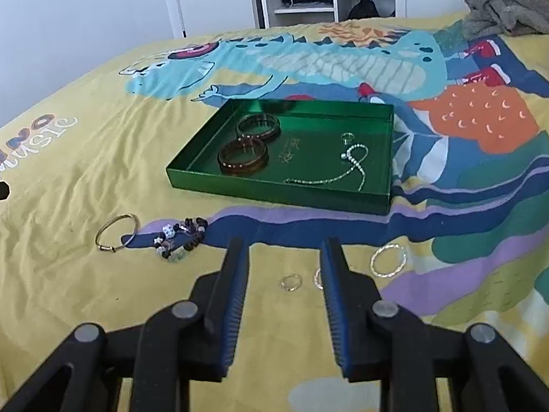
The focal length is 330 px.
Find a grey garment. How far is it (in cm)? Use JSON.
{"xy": [502, 9], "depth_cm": 63.8}
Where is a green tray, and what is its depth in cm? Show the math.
Location: (308, 147)
Opposite edges: (182, 148), (391, 159)
Span in pixels = √((391 - 182)² + (159 - 148)²) = 209 px
True span ≈ 31.0 cm
Depth = focal length · true span / span in pixels = 330 · 31.0 / 209 = 48.9 cm
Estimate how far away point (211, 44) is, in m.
1.13
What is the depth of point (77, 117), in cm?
74.7
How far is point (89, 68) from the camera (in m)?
1.93
